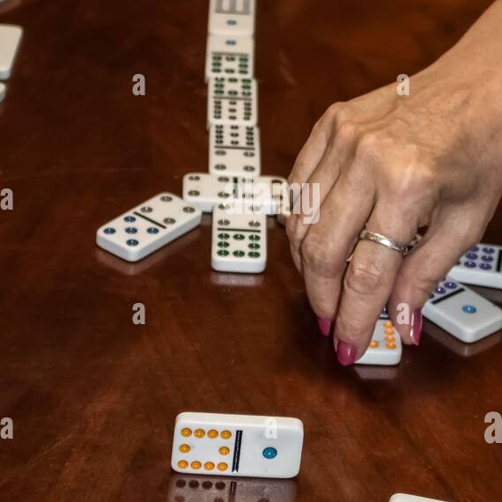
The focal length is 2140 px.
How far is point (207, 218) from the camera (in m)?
0.946
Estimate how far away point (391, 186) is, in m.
0.819
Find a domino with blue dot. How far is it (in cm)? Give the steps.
Location: (237, 445)
Edges: (173, 442), (301, 447)
Span in pixels = √((301 - 173)² + (447 - 442)²) = 128 px
True span ≈ 4.8 cm
Depth = focal length · true span / span in pixels = 2140 · 4.8 / 128 = 80.2 cm
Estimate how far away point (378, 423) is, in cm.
83.4
